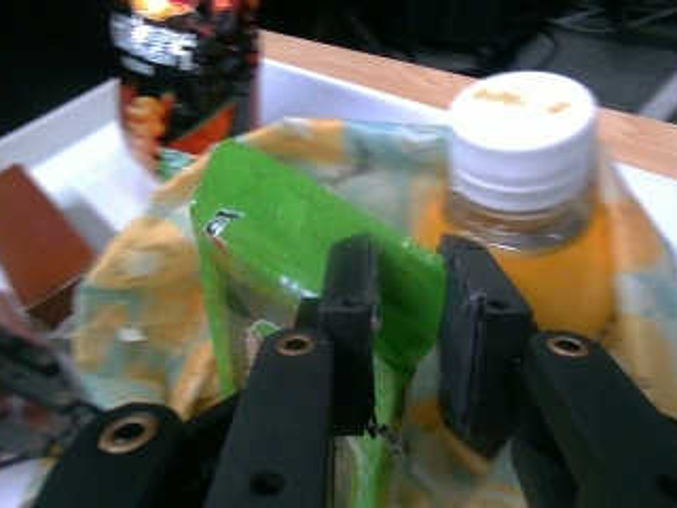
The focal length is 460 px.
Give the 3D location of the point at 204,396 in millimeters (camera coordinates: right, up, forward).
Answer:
(-69, -73, 239)

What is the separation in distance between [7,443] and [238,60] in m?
0.242

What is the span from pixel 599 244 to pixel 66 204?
0.455 m

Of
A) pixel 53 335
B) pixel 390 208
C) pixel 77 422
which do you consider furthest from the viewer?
pixel 53 335

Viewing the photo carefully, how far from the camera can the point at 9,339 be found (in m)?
0.223

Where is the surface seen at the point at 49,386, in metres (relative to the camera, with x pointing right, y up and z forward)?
(-0.137, -0.063, 0.224)

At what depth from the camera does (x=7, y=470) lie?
0.852 feet

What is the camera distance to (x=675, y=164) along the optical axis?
313mm

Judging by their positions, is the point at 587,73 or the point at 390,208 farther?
the point at 587,73

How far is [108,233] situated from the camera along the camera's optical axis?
387mm

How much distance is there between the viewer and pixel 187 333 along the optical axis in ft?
0.838

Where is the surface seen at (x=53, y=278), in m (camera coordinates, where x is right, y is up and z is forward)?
(-0.164, -0.014, 0.271)

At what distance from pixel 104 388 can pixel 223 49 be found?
8.17 inches

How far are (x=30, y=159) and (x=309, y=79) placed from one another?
0.303 m

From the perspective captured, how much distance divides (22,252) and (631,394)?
336mm

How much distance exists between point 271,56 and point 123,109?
0.307m

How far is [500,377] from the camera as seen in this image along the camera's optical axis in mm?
78

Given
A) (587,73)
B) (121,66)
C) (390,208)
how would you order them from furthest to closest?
(587,73) → (121,66) → (390,208)

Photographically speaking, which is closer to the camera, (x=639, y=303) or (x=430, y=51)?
(x=639, y=303)

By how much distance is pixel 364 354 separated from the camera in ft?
0.247

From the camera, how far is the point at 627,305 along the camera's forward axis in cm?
10.1

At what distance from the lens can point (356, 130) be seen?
0.528 feet

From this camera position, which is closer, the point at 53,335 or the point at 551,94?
the point at 551,94
